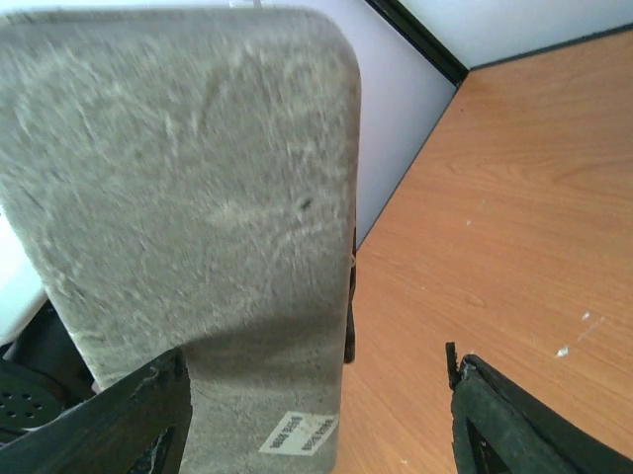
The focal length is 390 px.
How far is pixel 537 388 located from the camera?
1.121 ft

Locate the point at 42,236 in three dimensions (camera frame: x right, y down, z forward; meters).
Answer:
(-0.051, 0.000, 0.071)

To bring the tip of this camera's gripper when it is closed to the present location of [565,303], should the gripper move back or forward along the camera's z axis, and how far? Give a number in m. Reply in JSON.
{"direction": "forward", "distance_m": 0.263}

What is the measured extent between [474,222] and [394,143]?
0.33 metres

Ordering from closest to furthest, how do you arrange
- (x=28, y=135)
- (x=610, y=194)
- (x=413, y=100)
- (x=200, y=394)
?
(x=28, y=135) → (x=200, y=394) → (x=610, y=194) → (x=413, y=100)

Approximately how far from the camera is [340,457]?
494mm

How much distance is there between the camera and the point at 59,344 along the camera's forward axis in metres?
0.34

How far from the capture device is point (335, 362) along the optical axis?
0.339ft

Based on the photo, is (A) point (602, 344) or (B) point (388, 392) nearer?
(A) point (602, 344)

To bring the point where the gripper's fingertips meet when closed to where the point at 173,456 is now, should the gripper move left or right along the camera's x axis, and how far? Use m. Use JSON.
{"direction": "left", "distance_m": 0.033}

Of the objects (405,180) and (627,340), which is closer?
(627,340)

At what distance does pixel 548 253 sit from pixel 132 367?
42.1 cm

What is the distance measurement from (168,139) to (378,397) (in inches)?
19.53

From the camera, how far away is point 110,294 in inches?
3.13

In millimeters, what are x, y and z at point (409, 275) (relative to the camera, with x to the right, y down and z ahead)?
(137, 58, 567)

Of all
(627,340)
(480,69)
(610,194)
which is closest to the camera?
(627,340)

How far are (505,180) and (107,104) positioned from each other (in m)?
0.53

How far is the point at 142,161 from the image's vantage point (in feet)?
0.22

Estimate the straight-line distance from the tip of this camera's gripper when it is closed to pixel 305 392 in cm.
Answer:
1.8

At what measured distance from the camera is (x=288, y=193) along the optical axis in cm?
7.2

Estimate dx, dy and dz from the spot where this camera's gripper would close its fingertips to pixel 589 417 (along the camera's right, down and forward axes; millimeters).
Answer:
(212, 110, 203)

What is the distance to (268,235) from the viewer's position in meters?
0.08

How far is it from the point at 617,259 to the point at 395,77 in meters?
0.55

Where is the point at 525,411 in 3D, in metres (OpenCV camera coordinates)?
(0.035, 0.030, 0.065)

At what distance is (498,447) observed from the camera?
0.07 m

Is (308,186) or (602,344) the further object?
(602,344)

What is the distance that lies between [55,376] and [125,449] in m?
0.32
